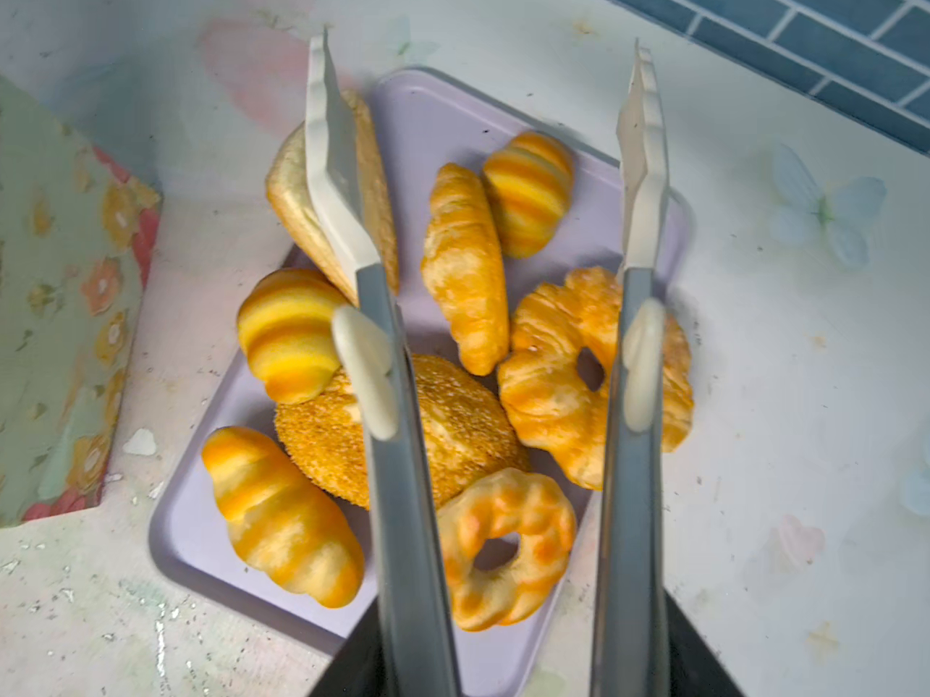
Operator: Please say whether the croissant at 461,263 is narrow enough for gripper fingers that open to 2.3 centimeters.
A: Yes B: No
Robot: B: No
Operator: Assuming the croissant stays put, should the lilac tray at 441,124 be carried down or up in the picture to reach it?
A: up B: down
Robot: B: down
